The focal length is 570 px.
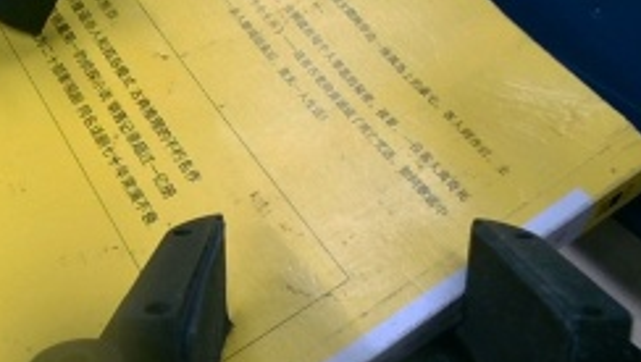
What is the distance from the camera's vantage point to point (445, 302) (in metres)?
0.10

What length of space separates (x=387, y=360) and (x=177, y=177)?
57mm

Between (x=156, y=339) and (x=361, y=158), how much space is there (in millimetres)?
62

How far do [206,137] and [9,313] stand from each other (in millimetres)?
53

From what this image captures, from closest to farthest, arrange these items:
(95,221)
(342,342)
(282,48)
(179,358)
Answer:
(179,358) → (342,342) → (95,221) → (282,48)

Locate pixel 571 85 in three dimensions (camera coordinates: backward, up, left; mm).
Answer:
(-121, 19, -51)

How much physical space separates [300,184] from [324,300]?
0.083ft

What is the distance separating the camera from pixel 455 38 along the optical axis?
0.13m

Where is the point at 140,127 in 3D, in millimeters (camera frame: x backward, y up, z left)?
(-130, 12, 41)

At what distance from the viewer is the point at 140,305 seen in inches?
2.67

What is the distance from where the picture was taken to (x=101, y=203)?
0.391 ft

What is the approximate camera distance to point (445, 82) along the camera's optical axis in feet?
0.41

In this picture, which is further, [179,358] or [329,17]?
[329,17]

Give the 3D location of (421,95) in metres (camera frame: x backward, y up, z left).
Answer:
(-0.123, 0.018, -0.021)

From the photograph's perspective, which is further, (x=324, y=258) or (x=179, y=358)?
(x=324, y=258)

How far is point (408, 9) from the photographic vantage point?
139 mm

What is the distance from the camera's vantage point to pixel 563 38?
164 millimetres

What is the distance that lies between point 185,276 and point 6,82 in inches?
4.04

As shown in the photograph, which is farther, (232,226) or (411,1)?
(411,1)

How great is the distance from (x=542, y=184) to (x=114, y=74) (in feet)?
0.33

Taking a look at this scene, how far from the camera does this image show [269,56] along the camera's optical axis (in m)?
0.14

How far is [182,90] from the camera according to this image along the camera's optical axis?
0.438ft

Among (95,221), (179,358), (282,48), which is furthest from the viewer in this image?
(282,48)
